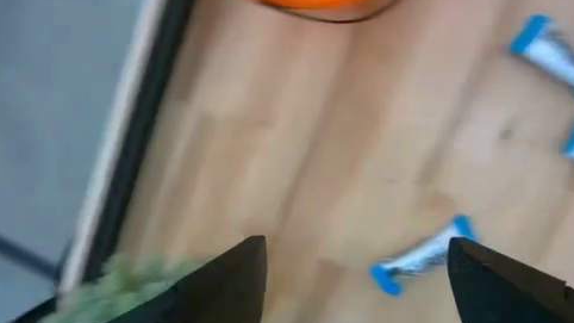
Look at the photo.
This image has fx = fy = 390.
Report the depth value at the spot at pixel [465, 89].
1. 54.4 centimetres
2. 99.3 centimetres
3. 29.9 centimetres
3. 29.9 centimetres
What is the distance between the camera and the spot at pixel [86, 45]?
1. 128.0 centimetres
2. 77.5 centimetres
1. 128.0 centimetres
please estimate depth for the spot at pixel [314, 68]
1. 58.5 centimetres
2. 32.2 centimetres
2. 32.2 centimetres
